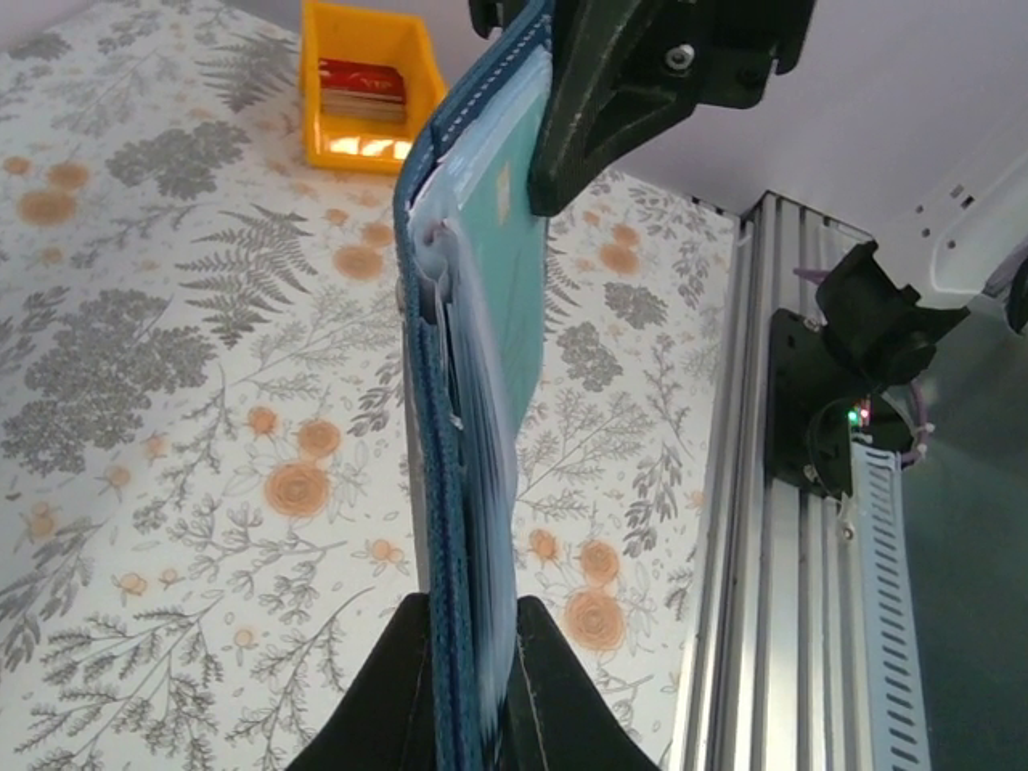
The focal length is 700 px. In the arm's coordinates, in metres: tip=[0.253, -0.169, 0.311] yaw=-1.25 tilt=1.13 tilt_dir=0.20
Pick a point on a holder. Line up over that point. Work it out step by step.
Holder: pixel (440, 354)
Spot straight below the gripper: (475, 635)
Gap right in the picture ≈ -0.012 m
Gap up in the picture ≈ 0.020 m
Picture right, in the arm's axes = (cos(yaw), sin(yaw)) = (cos(-1.25), sin(-1.25)) = (0.315, -0.949)
Picture up, in the arm's axes = (-sin(yaw), cos(yaw)) = (0.949, 0.315)
Move = gap right * picture right + gap up * picture up = -0.012 * (0.315, -0.949) + 0.020 * (0.949, 0.315) = (0.015, 0.018) m
New position = tip + move = (0.253, -0.169) + (0.015, 0.018) = (0.268, -0.151) m
Distance to move = sqrt(0.015^2 + 0.018^2) = 0.023 m
Lined up before moving (within 0.02 m)? 0.023 >= 0.02, so no
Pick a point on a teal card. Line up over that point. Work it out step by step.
Teal card: pixel (509, 273)
Spot straight below the gripper: (475, 635)
Gap right in the picture ≈ 0.008 m
Gap up in the picture ≈ 0.075 m
Picture right, in the arm's axes = (cos(yaw), sin(yaw)) = (cos(-1.25), sin(-1.25)) = (0.315, -0.949)
Picture up, in the arm's axes = (-sin(yaw), cos(yaw)) = (0.949, 0.315)
Move = gap right * picture right + gap up * picture up = 0.008 * (0.315, -0.949) + 0.075 * (0.949, 0.315) = (0.074, 0.016) m
New position = tip + move = (0.253, -0.169) + (0.074, 0.016) = (0.327, -0.153) m
Distance to move = sqrt(0.074^2 + 0.016^2) = 0.076 m
Lined up before moving (within 0.02 m)? 0.076 >= 0.02, so no
